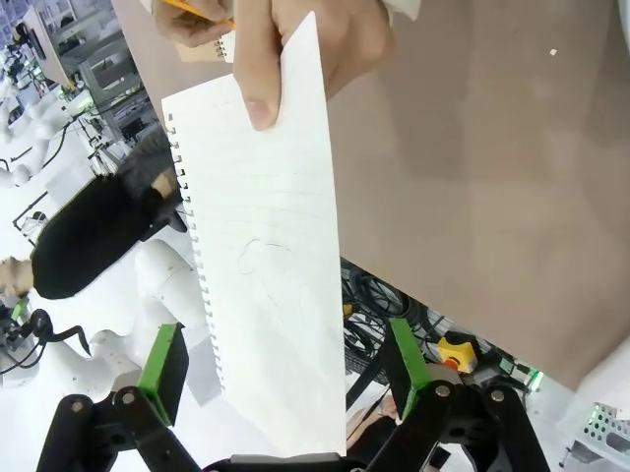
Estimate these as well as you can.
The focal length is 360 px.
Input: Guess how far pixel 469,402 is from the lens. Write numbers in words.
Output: ninety-seven millimetres
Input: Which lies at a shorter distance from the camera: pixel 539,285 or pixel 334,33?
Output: pixel 334,33
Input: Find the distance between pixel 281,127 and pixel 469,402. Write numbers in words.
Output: one hundred thirty-two millimetres
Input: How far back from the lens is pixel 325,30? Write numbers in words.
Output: one hundred thirty-two millimetres
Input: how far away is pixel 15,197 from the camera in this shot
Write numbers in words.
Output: one thousand nine hundred sixty-five millimetres
